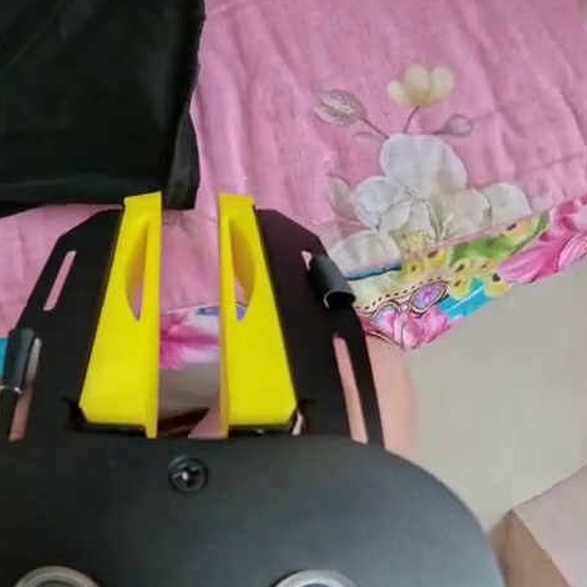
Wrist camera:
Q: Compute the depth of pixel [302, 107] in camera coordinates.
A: Around 19.9 centimetres
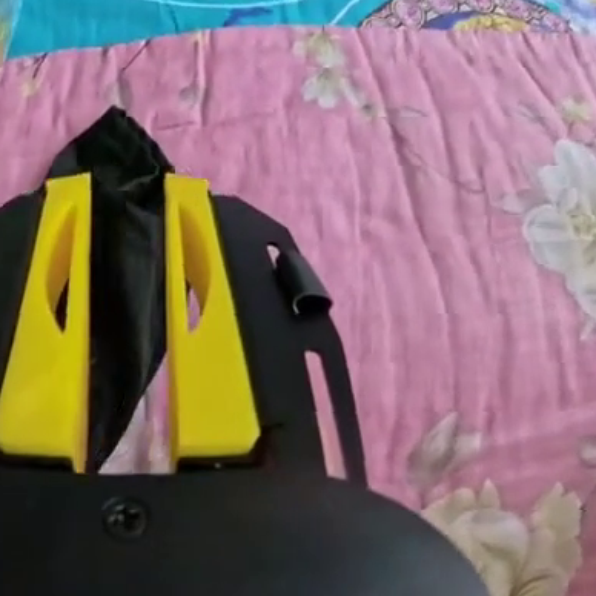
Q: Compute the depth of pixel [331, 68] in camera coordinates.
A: Around 30.2 centimetres
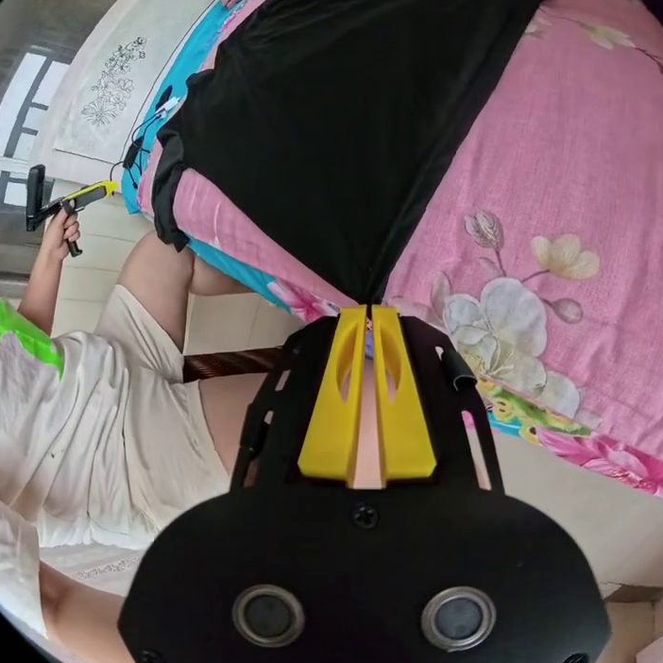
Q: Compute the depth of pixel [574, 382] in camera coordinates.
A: Around 12.5 centimetres
